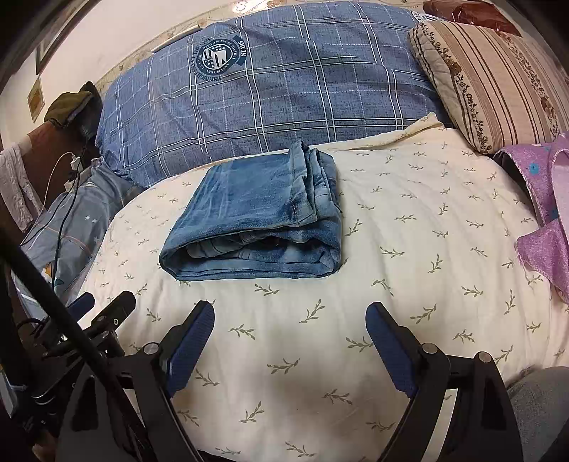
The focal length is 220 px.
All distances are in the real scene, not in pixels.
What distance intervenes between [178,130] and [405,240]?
0.57m

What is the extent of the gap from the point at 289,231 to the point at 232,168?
17.3 cm

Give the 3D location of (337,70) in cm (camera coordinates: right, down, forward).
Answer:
(10.9, -37.9, 36.6)

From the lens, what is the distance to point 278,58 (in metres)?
0.37

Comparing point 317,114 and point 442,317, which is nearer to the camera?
point 442,317

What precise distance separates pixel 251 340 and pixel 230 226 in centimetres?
10.4

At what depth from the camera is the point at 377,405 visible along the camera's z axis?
0.12 m

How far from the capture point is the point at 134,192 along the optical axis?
0.53 meters

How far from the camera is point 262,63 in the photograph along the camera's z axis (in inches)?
15.14

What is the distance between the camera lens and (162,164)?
0.51 m

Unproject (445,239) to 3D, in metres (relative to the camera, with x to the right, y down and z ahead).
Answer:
(0.181, -0.003, 0.205)

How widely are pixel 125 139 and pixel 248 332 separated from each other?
2.266 ft

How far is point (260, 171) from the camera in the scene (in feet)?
0.93

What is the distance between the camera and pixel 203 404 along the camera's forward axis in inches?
5.64

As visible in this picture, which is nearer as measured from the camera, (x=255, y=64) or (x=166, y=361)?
(x=166, y=361)

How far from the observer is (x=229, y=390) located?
151mm

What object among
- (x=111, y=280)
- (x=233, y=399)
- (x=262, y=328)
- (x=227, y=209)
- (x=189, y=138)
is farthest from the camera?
(x=189, y=138)

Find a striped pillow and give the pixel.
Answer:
(490, 78)
